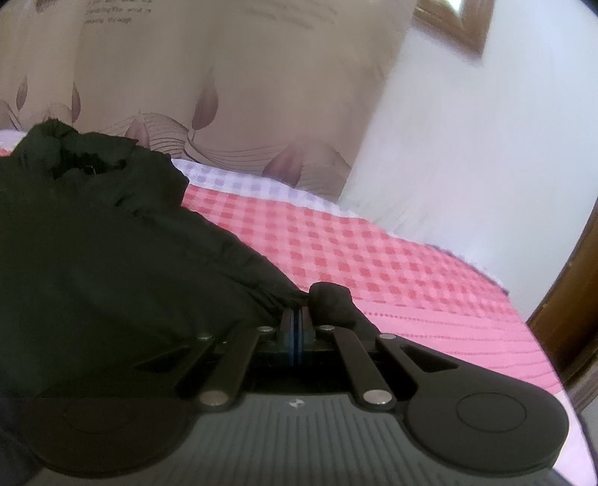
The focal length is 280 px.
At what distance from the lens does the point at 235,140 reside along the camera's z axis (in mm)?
351

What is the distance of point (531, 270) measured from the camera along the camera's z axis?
480mm

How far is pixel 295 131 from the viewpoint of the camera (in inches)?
13.81

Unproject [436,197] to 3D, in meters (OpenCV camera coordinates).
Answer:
(0.220, -0.091, 0.411)

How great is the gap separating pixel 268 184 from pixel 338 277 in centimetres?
18.1

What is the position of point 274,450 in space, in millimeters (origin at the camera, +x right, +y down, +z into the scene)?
(-5, 36, 41)

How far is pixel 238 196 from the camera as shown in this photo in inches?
13.84

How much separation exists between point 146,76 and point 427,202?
480 mm

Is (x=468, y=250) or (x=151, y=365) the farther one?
(x=468, y=250)

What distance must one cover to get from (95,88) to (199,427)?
489mm

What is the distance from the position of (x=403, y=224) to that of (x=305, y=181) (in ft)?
0.583

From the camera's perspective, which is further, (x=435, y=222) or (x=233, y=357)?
(x=435, y=222)

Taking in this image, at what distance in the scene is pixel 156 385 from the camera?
0.185 feet

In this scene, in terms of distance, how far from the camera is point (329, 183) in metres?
0.399

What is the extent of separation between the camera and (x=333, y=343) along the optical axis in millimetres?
89

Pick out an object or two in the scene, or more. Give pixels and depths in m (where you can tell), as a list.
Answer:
- jacket [94, 243]
- white wall [467, 149]: 0.368 m

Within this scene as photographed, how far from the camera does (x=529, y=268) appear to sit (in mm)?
478
